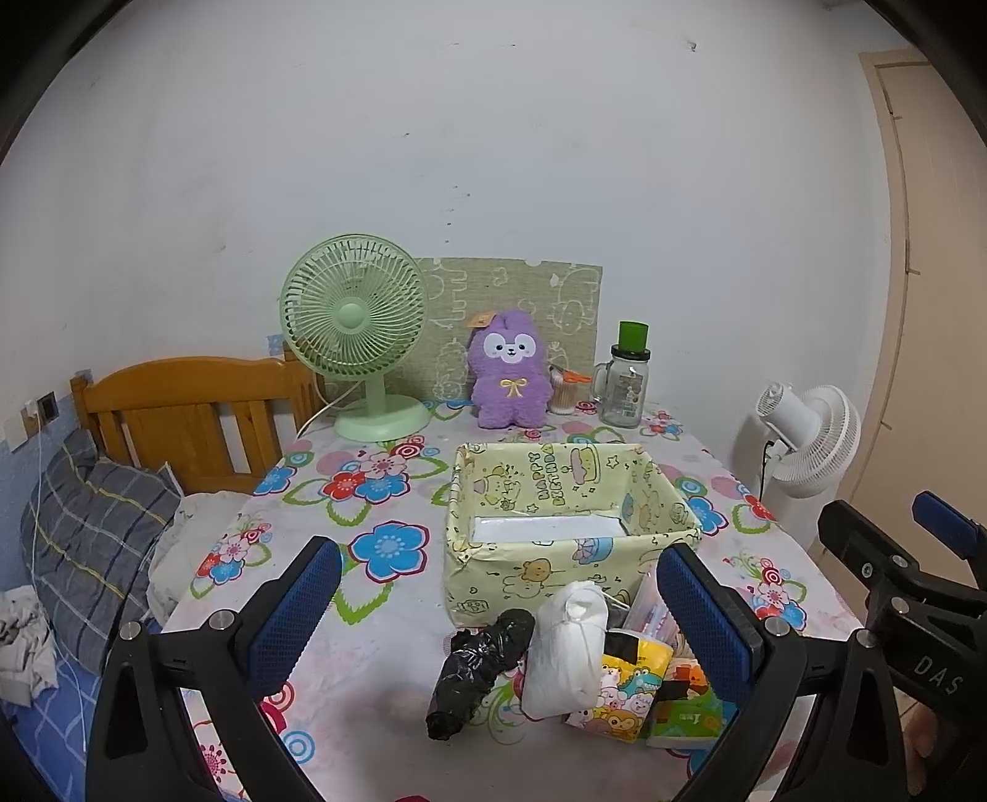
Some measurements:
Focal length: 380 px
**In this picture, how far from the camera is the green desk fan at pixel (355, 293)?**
46.6 cm

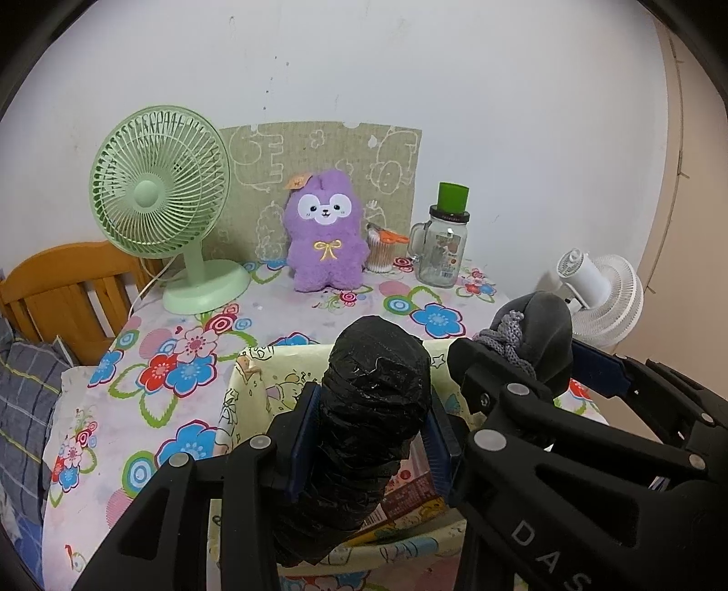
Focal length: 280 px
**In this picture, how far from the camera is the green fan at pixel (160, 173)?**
23.4 cm

